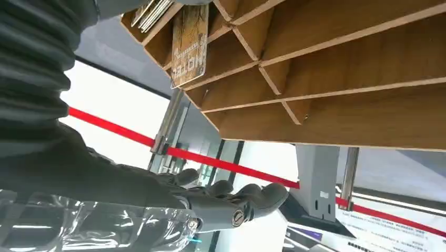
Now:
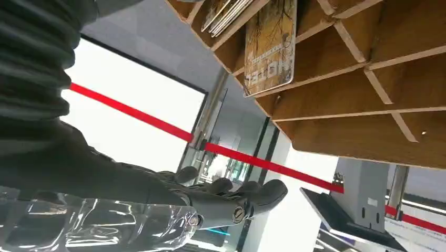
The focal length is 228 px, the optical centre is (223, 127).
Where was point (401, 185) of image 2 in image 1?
[351, 179]
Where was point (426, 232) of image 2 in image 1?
[380, 222]
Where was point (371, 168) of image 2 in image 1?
[322, 164]
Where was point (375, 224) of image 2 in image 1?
[327, 215]
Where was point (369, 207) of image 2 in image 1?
[321, 199]
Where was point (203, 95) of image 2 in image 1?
[168, 101]
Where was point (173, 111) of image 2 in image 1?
[138, 118]
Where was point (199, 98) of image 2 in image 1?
[165, 105]
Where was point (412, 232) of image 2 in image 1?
[369, 223]
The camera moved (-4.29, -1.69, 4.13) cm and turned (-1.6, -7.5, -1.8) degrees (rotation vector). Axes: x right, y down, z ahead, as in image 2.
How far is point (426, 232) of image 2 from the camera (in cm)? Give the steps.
Same point in image 1: (380, 222)
Lens distortion: small
Corrected for the turn = (380, 222) rotated by (1.6, 7.5, 1.8) degrees = (423, 230)
Parallax in x = 423 - 426 = -3 px, too small to triangulate
Depth by eye ≈ 524.5 cm
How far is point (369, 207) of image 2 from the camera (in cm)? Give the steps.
Same point in image 1: (321, 199)
Lens distortion: small
Corrected for the turn = (321, 199) rotated by (1.6, 7.5, 1.8) degrees = (355, 200)
Parallax in x = 355 - 369 = -14 px
Pixels from centre = 355 - 223 = 132 px
Depth = (focal length · move right - pixels from centre · move ahead) / parallax = (228 · (-4.29) - 132 · 4.13) / (-14) = (-978.12 - 545.16) / (-14) = -1523.28 / (-14) = 108.8 cm
